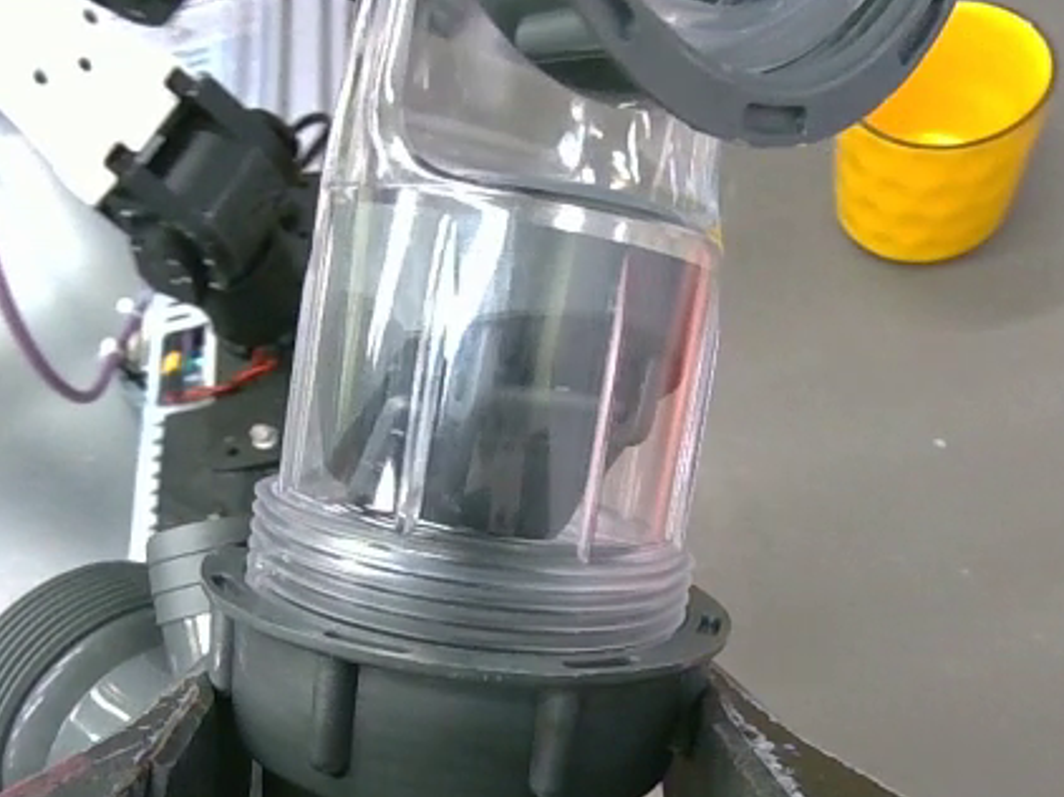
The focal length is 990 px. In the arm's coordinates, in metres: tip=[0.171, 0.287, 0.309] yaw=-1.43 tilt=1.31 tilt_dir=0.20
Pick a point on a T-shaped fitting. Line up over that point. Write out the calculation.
T-shaped fitting: pixel (445, 709)
Where the gripper would land: (469, 674)
Error right in the image ≈ 0.007 m, ignoring height (the point only appears left of the landing spot because of the viewpoint)
Error up in the image ≈ -0.016 m
Image right, in the arm's axes = (cos(yaw), sin(yaw)) = (cos(-1.43), sin(-1.43)) = (0.140, -0.990)
Image up, in the arm's axes = (-sin(yaw), cos(yaw)) = (0.990, 0.140)
Move = error right × image right + error up × image up = 0.007 × (0.140, -0.990) + (-0.016) × (0.990, 0.140) = (-0.015, -0.009) m
New position = tip + move = (0.171, 0.287) + (-0.015, -0.009) = (0.156, 0.278) m
Distance to move = √((-0.015)² + (-0.009)²) = 0.017 m
Already lined up (within 0.02 m)? 0.017 < 0.02, so yes
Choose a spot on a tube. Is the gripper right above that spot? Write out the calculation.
Tube: pixel (505, 306)
Where the gripper would land: (469, 674)
Error right in the image ≈ 0.017 m
Error up in the image ≈ 0.021 m
Image right, in the arm's axes = (cos(yaw), sin(yaw)) = (cos(-1.43), sin(-1.43)) = (0.140, -0.990)
Image up, in the arm's axes = (-sin(yaw), cos(yaw)) = (0.990, 0.140)
Move = error right × image right + error up × image up = 0.017 × (0.140, -0.990) + 0.021 × (0.990, 0.140) = (0.023, -0.014) m
New position = tip + move = (0.171, 0.287) + (0.023, -0.014) = (0.194, 0.273) m
Distance to move = √(0.023² + (-0.014)²) = 0.027 m
Lined up (within 0.02 m)? 0.027 ≥ 0.02, so no
